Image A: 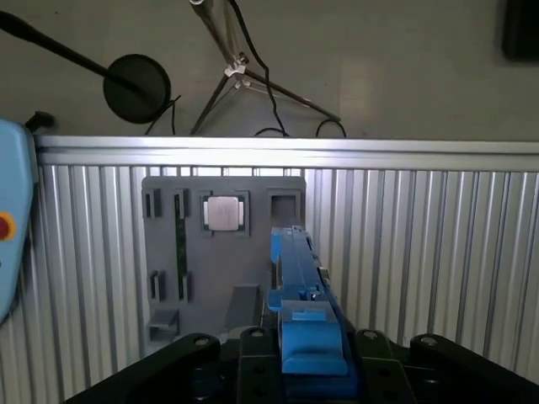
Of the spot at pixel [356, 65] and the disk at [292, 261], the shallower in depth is the disk at [292, 261].
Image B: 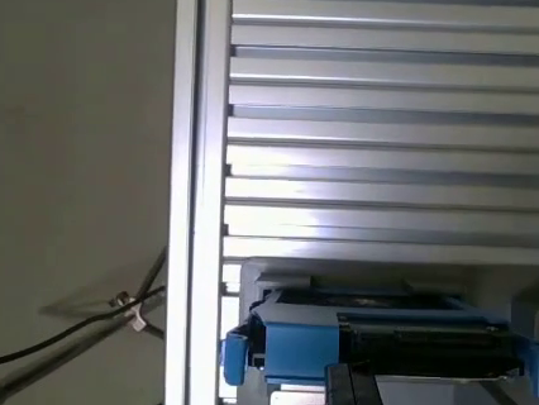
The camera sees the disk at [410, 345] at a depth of 17.7 centimeters.
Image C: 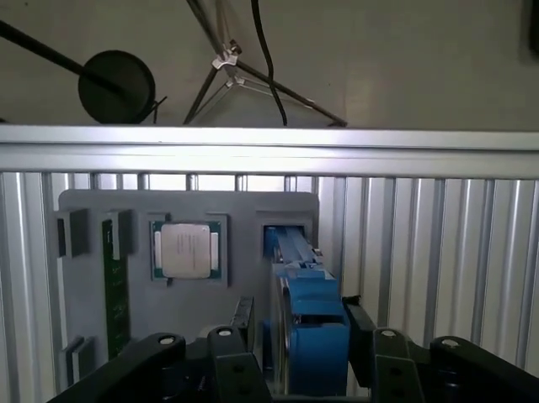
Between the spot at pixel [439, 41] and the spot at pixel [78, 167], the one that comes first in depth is the spot at pixel [78, 167].
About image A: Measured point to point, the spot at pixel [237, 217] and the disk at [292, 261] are 24.2 centimeters apart.
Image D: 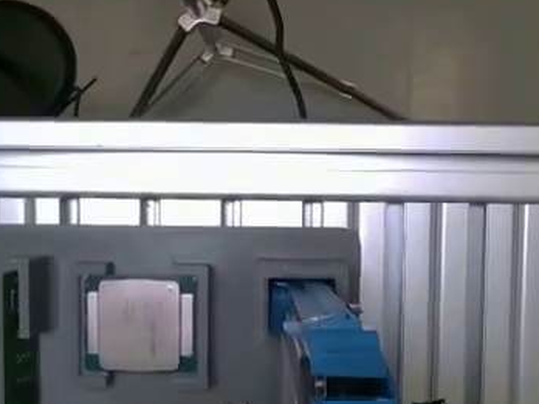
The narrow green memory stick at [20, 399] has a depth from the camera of 27.5 centimeters.
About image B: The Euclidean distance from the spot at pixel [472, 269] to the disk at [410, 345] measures 16.6 centimeters.
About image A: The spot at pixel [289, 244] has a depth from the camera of 20.5 centimeters.
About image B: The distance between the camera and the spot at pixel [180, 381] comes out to 33.7 centimeters.
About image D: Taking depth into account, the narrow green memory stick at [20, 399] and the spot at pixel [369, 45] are 93.2 centimeters apart.
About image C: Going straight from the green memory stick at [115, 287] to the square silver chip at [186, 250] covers 6.1 centimeters.
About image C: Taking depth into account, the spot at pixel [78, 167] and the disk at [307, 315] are 23.6 centimeters apart.
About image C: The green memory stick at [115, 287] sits 25.3 centimeters from the camera.
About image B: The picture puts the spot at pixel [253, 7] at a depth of 34.6 centimeters.
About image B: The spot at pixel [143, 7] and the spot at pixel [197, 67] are 91.6 centimeters apart.
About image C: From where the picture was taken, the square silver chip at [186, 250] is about 25.5 centimeters away.
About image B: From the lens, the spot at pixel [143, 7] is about 116.4 centimeters away.
